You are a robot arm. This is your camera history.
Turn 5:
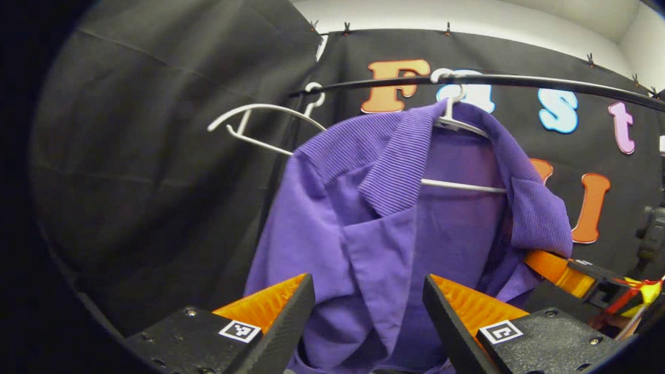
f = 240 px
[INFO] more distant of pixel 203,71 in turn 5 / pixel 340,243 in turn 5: Pixel 203,71 in turn 5.
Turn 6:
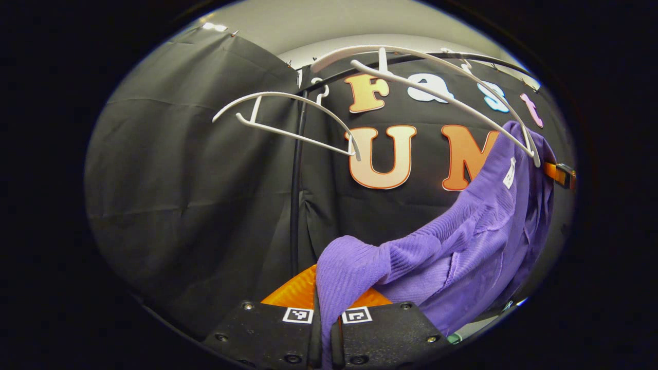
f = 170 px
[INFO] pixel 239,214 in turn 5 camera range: 83.2 cm.
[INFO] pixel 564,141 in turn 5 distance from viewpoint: 50.3 cm.
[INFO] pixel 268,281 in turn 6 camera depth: 61.3 cm.
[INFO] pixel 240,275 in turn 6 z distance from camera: 50.9 cm.
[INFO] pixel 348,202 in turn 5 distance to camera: 26.7 cm.
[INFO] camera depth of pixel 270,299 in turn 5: 11.6 cm.
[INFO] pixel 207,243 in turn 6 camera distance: 42.4 cm.
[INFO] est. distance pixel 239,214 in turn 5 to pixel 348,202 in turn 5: 68.8 cm.
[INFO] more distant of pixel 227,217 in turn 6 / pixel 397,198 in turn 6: Pixel 397,198 in turn 6.
